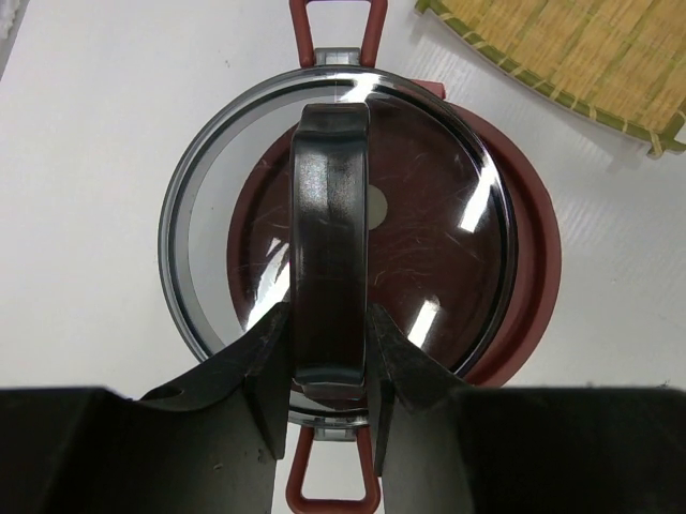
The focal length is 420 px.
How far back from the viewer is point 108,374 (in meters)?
0.388

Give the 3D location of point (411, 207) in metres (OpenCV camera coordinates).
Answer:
(0.026, -0.022, 0.167)

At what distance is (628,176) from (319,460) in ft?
1.124

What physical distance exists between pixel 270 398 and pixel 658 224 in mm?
343

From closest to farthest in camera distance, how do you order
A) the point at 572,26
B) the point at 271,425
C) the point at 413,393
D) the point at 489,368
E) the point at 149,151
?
the point at 413,393
the point at 271,425
the point at 489,368
the point at 572,26
the point at 149,151

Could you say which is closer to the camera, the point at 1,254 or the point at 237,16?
the point at 237,16

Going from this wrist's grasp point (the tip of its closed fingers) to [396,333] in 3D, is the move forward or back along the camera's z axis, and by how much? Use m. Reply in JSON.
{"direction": "back", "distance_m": 0.040}

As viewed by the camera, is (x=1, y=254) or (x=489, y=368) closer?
(x=489, y=368)

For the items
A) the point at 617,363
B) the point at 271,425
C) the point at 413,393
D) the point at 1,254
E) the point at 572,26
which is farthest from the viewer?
the point at 1,254

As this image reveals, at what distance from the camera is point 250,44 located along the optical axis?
0.343 meters

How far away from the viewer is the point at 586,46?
30.5cm

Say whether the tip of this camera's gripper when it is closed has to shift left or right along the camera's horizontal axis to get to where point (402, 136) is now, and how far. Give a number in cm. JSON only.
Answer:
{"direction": "right", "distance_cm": 2.8}

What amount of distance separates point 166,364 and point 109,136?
0.688 ft

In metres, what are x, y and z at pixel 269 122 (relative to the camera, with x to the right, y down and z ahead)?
(-0.030, -0.054, 0.162)

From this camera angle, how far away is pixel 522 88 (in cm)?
31.9

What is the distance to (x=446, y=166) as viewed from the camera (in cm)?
16.3

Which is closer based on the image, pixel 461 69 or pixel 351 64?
pixel 351 64

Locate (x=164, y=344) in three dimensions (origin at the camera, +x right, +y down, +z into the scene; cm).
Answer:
(-16.4, 7.4, 37.8)

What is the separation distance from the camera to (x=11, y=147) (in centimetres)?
38.1

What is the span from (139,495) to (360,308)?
92 mm

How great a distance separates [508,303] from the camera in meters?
0.164

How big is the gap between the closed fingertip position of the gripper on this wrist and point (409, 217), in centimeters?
5.0

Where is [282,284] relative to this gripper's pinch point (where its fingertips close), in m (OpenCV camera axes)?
(-0.021, -0.007, 0.028)

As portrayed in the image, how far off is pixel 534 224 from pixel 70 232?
0.390 m

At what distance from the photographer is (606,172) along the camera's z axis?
317 mm

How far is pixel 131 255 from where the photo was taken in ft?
1.228

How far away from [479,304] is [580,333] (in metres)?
0.213
